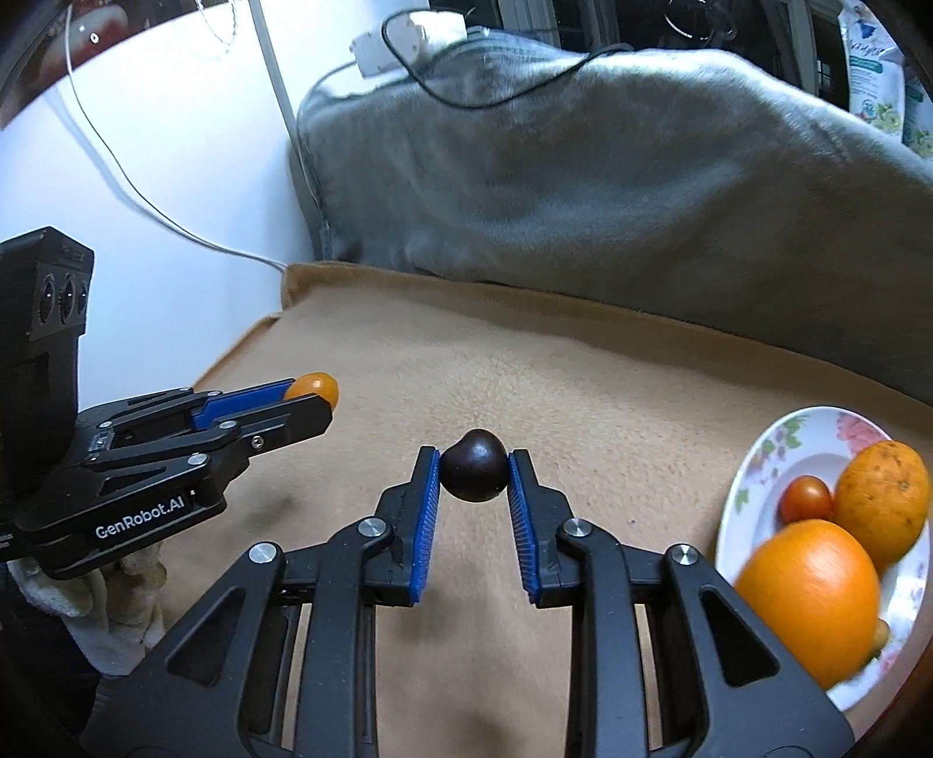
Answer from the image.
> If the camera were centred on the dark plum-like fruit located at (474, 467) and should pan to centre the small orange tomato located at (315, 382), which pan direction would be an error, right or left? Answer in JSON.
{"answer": "right"}
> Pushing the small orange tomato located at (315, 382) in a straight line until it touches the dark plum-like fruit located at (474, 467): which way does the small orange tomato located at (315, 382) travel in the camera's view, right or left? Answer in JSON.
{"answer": "right"}
